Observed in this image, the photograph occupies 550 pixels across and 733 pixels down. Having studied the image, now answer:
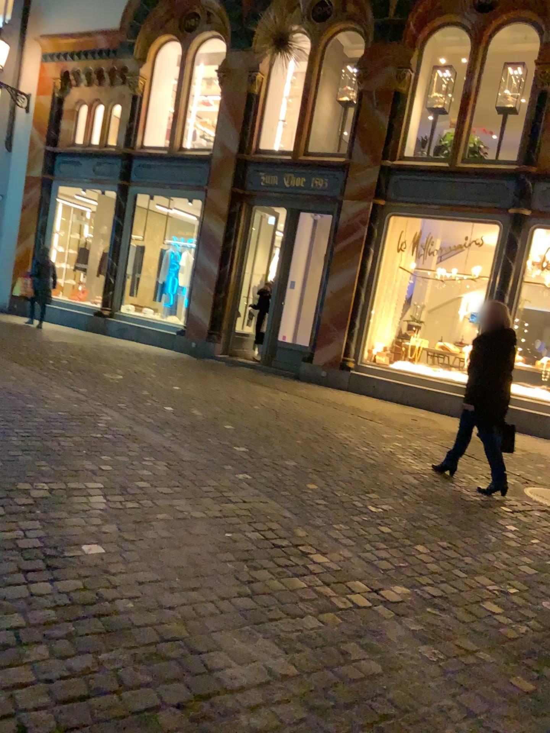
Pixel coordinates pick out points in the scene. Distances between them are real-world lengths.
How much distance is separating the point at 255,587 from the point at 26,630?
1.00 m

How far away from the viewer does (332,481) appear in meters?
4.64

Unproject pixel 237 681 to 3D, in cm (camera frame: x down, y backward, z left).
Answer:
(108, -204, 12)

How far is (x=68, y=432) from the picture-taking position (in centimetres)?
452

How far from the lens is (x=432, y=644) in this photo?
2537 mm

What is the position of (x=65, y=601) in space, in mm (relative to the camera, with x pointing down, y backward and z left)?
(921, -2307, 789)

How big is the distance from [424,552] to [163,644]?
6.17 ft

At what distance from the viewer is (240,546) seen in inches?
124

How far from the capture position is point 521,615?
296 cm

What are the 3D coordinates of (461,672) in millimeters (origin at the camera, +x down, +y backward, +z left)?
(1222, -2363, -727)

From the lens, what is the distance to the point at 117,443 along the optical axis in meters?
4.54

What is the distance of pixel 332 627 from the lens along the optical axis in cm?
251

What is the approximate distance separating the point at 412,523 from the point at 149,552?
1.88 meters

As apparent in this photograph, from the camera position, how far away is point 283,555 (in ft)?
10.3

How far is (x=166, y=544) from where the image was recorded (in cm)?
301
